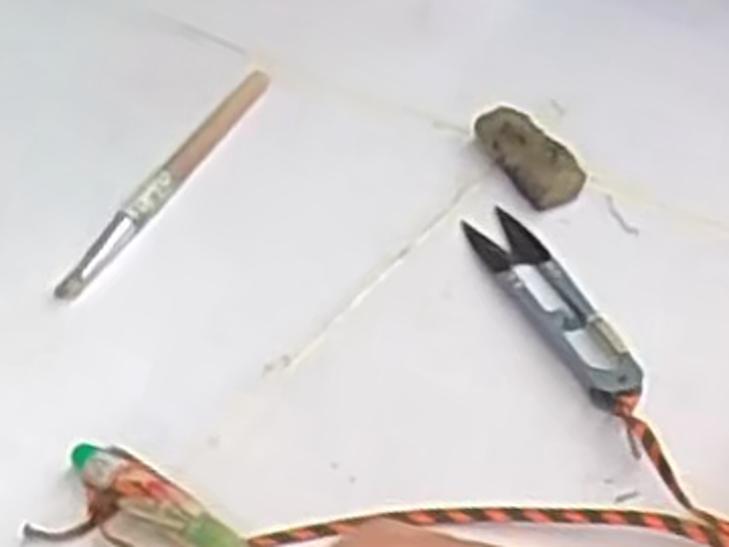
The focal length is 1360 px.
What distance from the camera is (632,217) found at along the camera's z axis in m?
0.48

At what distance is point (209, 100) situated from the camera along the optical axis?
569 millimetres

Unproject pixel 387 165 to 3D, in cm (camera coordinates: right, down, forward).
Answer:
(1.0, -4.1, 52.3)

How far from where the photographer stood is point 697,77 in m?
0.53

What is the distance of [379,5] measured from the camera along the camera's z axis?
61.7cm

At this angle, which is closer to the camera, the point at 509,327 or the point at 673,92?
the point at 509,327

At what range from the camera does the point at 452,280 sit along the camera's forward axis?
463 mm

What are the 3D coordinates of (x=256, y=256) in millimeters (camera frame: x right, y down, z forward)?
(-37, -6, 485)

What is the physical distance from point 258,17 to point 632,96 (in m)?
0.18

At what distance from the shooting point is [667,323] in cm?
43.4

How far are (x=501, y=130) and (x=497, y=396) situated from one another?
0.12m

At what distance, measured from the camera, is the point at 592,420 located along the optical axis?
1.346 ft

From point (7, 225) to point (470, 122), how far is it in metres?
0.17

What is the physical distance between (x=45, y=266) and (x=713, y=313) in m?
0.23

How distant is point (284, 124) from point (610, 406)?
0.629ft

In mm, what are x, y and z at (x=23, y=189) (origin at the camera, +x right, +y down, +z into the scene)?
(-125, -31, 530)

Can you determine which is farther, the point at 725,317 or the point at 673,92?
the point at 673,92

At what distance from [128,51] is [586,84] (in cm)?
19.8

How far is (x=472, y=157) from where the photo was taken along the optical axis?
20.20 inches

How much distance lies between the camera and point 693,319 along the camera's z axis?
0.44 metres

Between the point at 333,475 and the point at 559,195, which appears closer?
the point at 333,475
